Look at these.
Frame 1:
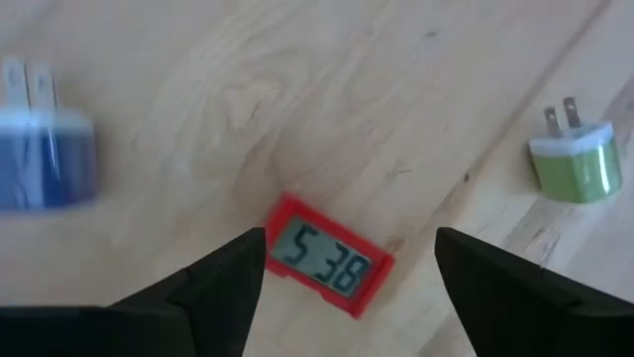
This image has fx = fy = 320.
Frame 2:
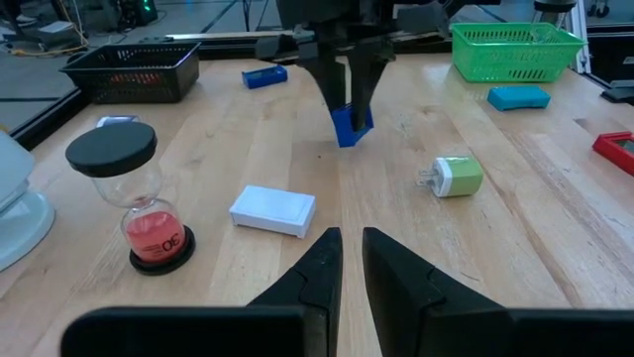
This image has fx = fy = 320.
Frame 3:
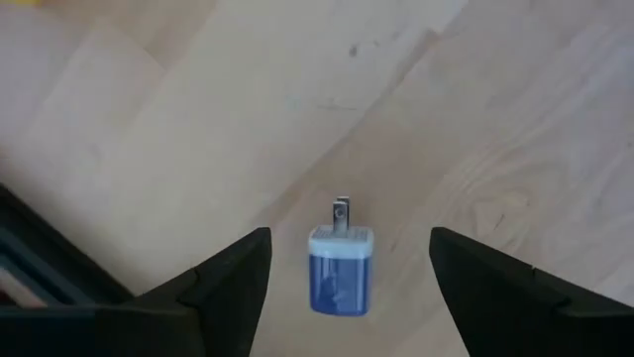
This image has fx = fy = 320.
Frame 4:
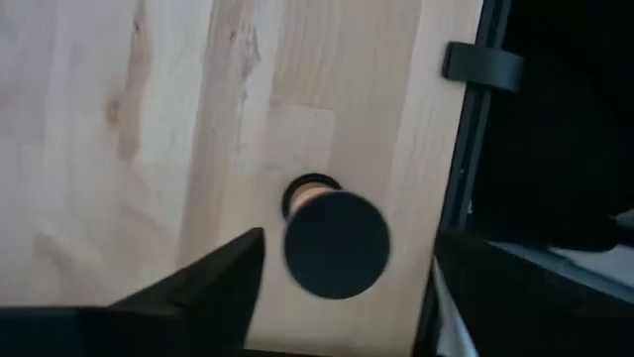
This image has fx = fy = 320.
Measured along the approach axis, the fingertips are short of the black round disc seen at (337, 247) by 1.6 cm.
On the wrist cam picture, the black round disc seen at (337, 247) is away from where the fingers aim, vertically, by 1.3 cm down.
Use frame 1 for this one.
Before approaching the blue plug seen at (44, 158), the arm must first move 10.2 cm left and 2.6 cm up.
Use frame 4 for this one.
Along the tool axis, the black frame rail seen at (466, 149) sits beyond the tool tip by 13.2 cm.
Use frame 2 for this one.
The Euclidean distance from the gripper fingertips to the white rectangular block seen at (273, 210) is 14.7 cm.
